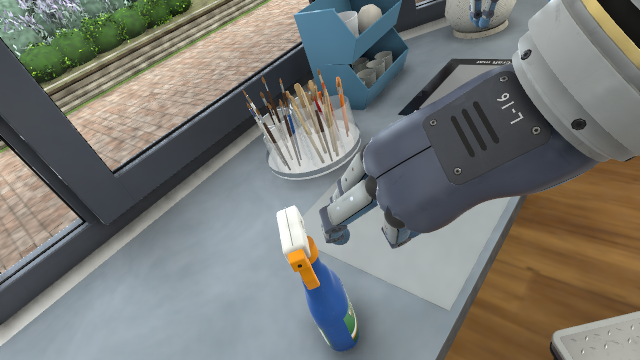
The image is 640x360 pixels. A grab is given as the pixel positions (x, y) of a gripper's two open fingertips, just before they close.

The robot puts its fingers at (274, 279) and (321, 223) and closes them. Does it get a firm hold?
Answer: Yes

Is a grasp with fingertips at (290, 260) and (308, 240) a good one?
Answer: No

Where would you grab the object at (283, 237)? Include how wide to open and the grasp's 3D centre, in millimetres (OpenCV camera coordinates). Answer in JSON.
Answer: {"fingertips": [[279, 255], [319, 240]], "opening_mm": 47, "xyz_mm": [-23, 75, 394]}

